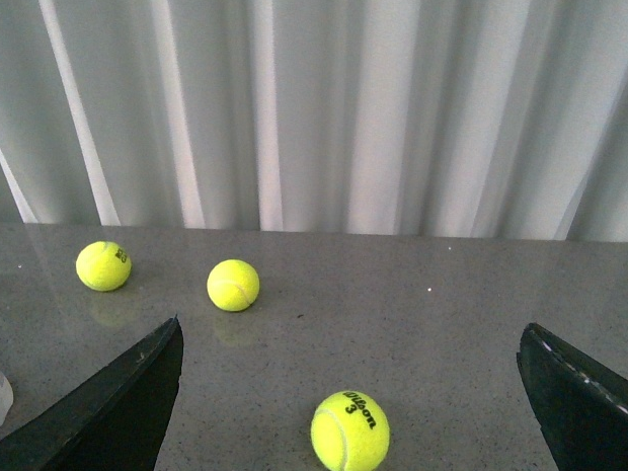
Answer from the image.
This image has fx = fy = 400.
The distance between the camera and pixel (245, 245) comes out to 26.9 inches.
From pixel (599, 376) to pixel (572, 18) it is 26.4 inches.
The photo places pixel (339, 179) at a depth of 27.7 inches.
